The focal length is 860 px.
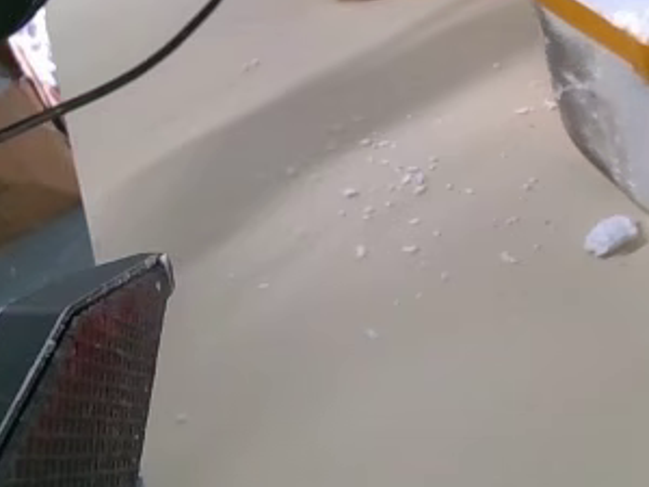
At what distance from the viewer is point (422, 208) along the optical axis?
0.414m

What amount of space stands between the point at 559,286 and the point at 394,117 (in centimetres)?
15.5

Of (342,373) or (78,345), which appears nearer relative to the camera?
(78,345)

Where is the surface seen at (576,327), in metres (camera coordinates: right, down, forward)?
(0.102, 0.034, 0.343)

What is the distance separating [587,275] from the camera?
1.177ft

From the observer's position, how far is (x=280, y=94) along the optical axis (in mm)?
516

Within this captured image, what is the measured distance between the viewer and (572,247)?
1.220ft

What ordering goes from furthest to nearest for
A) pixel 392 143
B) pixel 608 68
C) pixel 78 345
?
1. pixel 392 143
2. pixel 608 68
3. pixel 78 345

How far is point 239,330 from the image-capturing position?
1.284 ft

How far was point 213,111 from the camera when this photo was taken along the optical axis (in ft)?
1.706

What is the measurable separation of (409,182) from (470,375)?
122 mm

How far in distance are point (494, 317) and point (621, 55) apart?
118 mm

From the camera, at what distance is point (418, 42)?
0.518 meters

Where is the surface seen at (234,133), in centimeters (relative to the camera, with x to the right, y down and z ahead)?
(-5.2, -6.5, 50.0)

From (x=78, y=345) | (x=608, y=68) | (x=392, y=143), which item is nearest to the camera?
(x=78, y=345)

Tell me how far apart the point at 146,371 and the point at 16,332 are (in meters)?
0.021

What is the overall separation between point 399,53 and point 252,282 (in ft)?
0.617

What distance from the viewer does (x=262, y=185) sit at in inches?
18.08

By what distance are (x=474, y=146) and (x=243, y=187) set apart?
0.125 meters

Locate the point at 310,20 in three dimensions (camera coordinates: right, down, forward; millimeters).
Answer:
(-9, -149, 566)

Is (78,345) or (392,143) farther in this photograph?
(392,143)

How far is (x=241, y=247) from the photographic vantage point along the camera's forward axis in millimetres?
430
